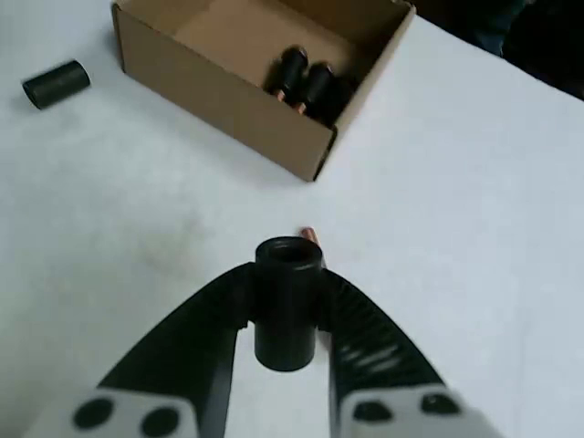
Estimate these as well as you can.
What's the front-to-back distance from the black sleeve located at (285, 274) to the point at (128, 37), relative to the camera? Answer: About 142 millimeters
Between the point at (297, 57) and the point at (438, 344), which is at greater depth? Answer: The point at (297, 57)
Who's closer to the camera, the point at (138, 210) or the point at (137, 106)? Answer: The point at (138, 210)
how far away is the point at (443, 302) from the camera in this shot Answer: About 257 millimeters
